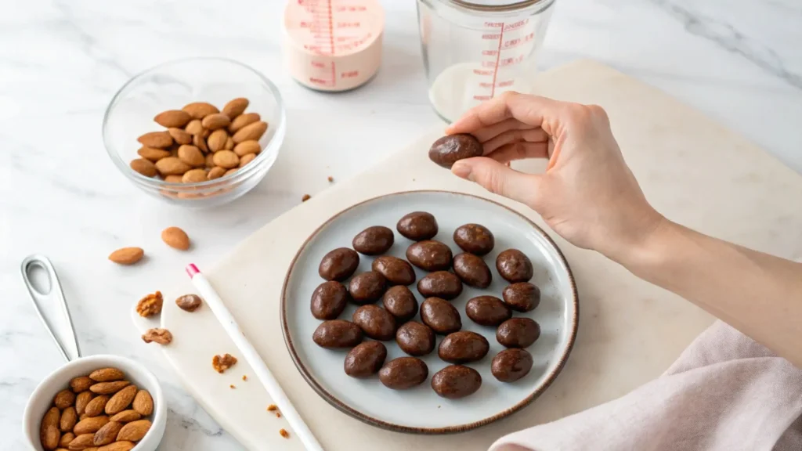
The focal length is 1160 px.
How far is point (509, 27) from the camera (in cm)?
81.2
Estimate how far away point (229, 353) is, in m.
0.731
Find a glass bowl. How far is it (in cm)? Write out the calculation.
Pixel: (176, 96)
Edges: (102, 127), (284, 117)
Apparent span = sqrt((284 - 102)^2 + (127 - 117)^2) = 182 px
True span: about 13.4 cm
Distance from the camera = focal length * true span / apparent span = 1160 * 13.4 / 182 = 85.4 cm
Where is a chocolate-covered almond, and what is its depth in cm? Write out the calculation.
Pixel: (455, 149)
Edges: (429, 155), (481, 143)
Apparent span = sqrt((481 - 429)^2 + (155 - 143)^2) = 53 px
True span: about 3.5 cm
Distance from the camera = focal length * true span / apparent span = 1160 * 3.5 / 53 = 76.6 cm
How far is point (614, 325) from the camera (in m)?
0.741
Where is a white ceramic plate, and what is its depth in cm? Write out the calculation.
Pixel: (424, 398)
Edges: (284, 328), (577, 304)
Apparent span = sqrt((577 - 284)^2 + (328 - 304)^2) = 294 px
True span: about 18.5 cm
Distance from the camera = focal length * true span / apparent span = 1160 * 18.5 / 294 = 73.0 cm
